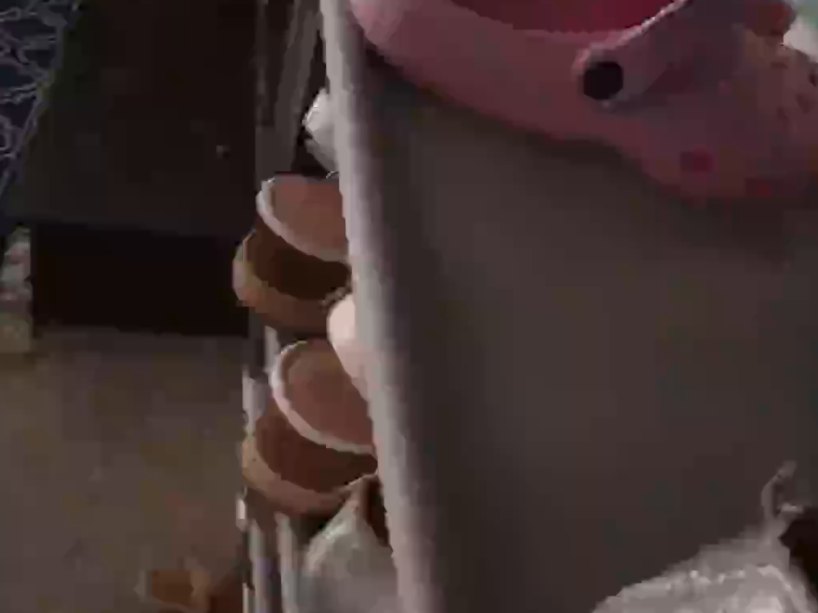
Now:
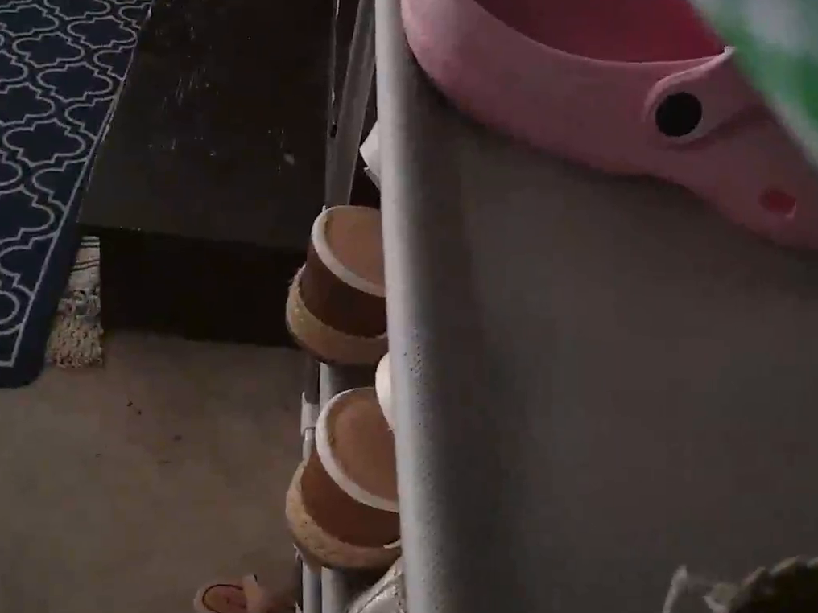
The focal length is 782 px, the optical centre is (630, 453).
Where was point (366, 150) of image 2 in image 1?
[311, 122]
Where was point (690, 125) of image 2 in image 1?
[614, 91]
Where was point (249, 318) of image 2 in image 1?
[177, 308]
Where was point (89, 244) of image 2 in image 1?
[20, 237]
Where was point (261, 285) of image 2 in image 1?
[188, 274]
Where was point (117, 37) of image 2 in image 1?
[42, 33]
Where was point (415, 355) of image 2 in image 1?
[374, 283]
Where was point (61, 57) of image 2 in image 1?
out of view
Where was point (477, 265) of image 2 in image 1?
[424, 210]
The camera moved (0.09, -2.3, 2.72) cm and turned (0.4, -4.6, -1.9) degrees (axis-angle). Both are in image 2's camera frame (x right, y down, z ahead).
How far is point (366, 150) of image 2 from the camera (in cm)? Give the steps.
In image 1: (311, 122)
Lens distortion: too large to triangulate
Estimated depth: about 32.9 cm
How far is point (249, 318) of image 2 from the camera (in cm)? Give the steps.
In image 1: (177, 308)
Lens distortion: too large to triangulate
Estimated depth: about 100.3 cm
